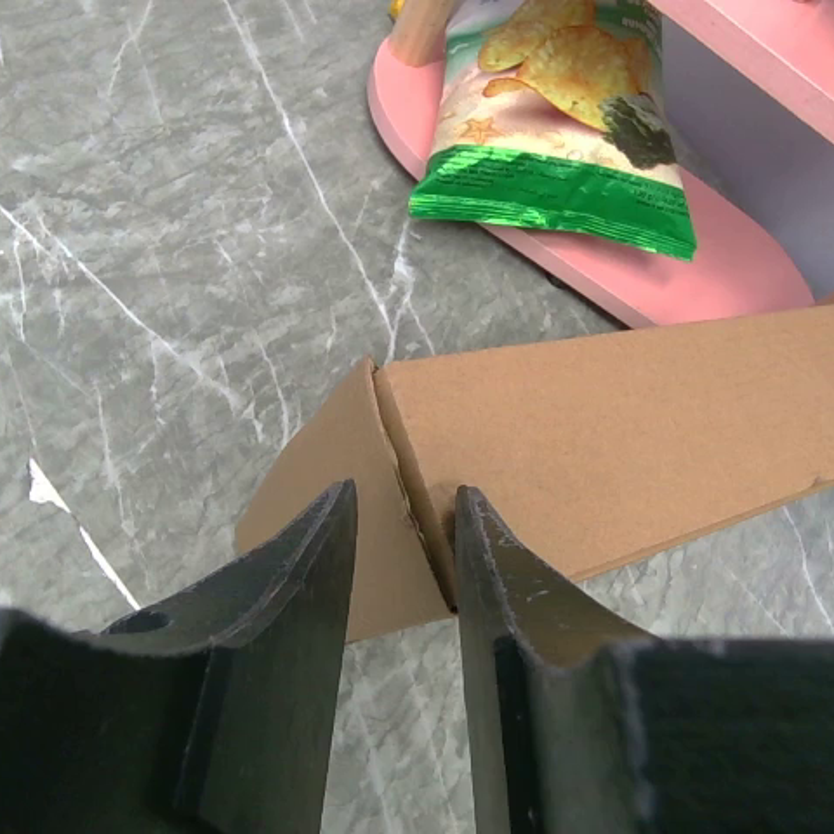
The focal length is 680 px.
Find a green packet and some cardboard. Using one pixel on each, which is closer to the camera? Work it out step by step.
Green packet: pixel (555, 139), depth ≈ 38.7 cm
Cardboard: pixel (615, 447), depth ≈ 17.7 cm
Depths: 17.7 < 38.7
Closer to the camera: cardboard
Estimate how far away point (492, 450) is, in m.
0.161
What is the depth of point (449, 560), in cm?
15.0
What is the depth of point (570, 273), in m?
0.448
